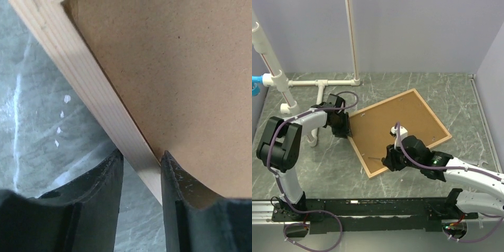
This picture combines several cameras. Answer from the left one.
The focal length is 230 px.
does the gripper need to shift right to line up with the moulding at (87, 84)
A: Yes B: No
-> B: No
